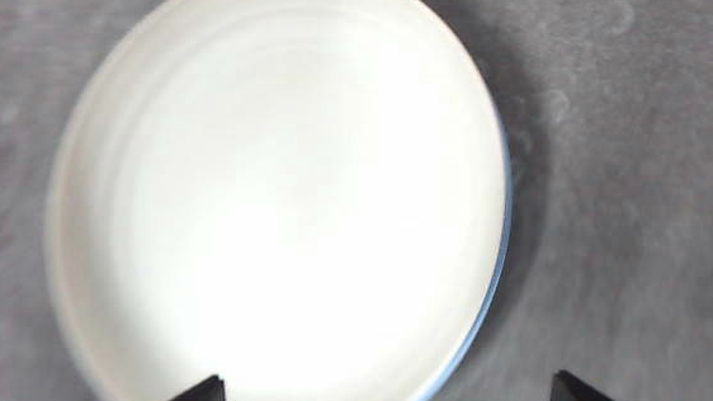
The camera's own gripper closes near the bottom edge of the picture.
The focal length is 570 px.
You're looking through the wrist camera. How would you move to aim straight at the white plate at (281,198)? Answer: 2.0 in left and 0.0 in up
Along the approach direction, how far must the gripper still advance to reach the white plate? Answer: 5.9 in
